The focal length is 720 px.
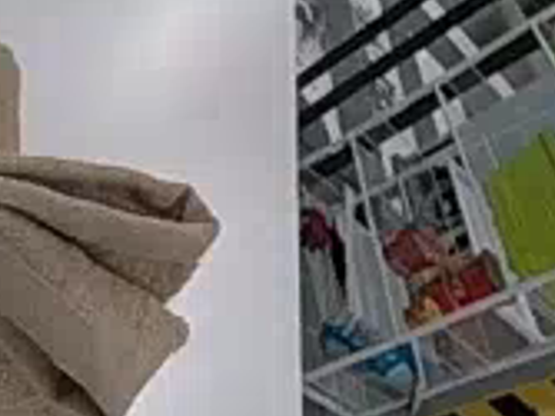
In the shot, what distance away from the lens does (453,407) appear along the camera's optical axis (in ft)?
7.776

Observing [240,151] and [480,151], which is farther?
[480,151]

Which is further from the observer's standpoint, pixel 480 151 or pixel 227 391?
pixel 480 151

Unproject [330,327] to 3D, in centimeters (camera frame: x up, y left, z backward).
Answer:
(-30.5, -12.4, -192.7)

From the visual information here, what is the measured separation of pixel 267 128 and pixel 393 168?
8.073 ft

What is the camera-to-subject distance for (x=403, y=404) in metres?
1.929

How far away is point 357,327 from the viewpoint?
1922 mm

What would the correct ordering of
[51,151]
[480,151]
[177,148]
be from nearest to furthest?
[51,151]
[177,148]
[480,151]

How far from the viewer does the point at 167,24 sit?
659 millimetres

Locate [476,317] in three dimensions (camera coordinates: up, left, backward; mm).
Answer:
(-250, -442, -1793)

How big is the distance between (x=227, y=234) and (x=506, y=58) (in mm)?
1823

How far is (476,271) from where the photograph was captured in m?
1.810

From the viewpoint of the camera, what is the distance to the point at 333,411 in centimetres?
197.2

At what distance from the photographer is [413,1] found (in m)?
2.357

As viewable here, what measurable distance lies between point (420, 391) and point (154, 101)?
1.524 metres

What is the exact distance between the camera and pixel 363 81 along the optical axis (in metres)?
2.758

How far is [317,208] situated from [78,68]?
1859 millimetres
